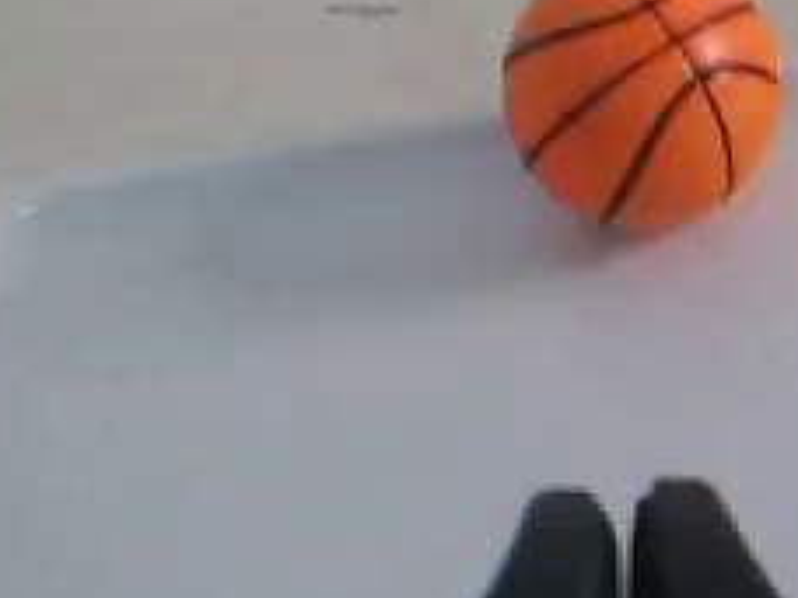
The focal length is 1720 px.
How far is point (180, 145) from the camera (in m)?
0.45
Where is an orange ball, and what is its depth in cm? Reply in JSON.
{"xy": [635, 85], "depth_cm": 35.6}
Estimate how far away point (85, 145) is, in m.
0.46
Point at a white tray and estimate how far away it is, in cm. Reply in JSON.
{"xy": [176, 543], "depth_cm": 34.8}
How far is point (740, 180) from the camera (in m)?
0.37
